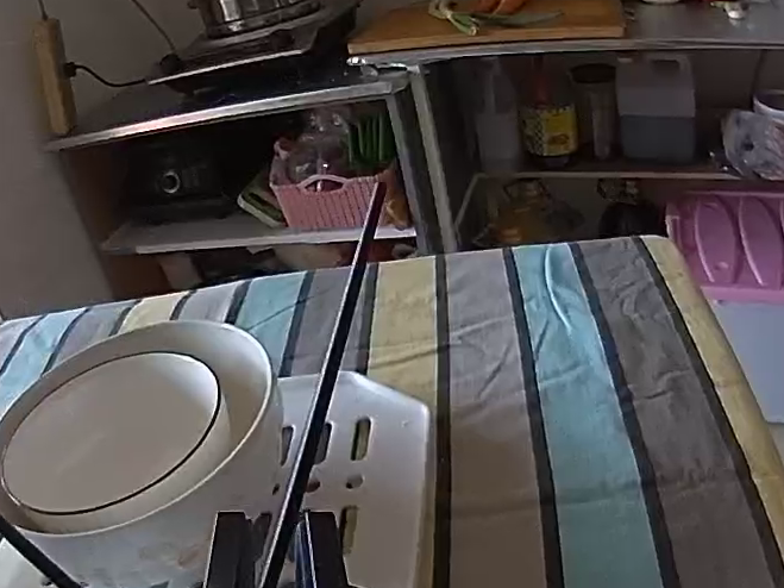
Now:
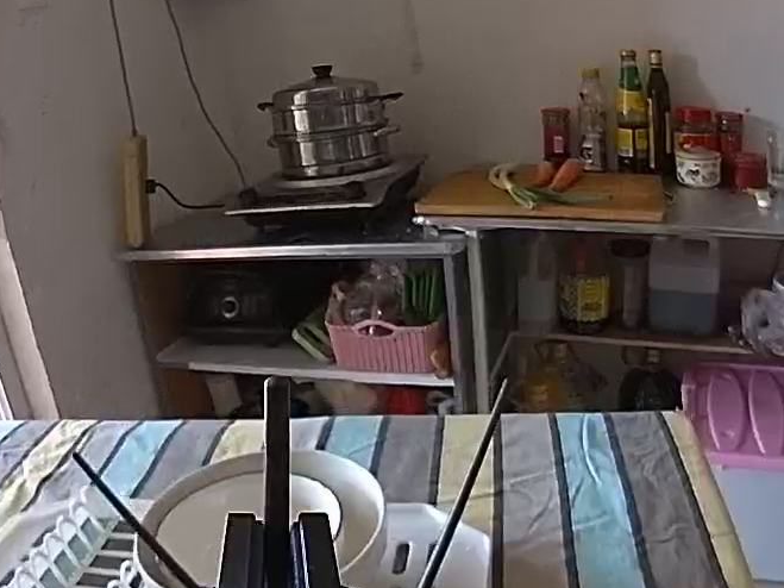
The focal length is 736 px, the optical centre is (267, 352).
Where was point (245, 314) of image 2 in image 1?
[188, 188]
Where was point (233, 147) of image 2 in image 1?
[159, 18]
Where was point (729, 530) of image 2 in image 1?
[738, 377]
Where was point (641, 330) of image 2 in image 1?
[616, 160]
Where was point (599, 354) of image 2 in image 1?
[573, 189]
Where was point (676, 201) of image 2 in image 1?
[638, 18]
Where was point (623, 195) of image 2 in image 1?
[576, 12]
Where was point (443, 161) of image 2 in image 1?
[378, 1]
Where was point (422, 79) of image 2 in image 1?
out of view
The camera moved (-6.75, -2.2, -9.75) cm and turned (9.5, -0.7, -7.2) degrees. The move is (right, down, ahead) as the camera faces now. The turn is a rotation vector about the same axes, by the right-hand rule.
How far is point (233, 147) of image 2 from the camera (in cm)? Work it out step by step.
Same point in image 1: (159, 18)
Lens distortion: too large to triangulate
Estimated depth: about 182.8 cm
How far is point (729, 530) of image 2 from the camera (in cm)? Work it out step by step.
Same point in image 1: (738, 377)
Lens distortion: too large to triangulate
Estimated depth: about 43.5 cm
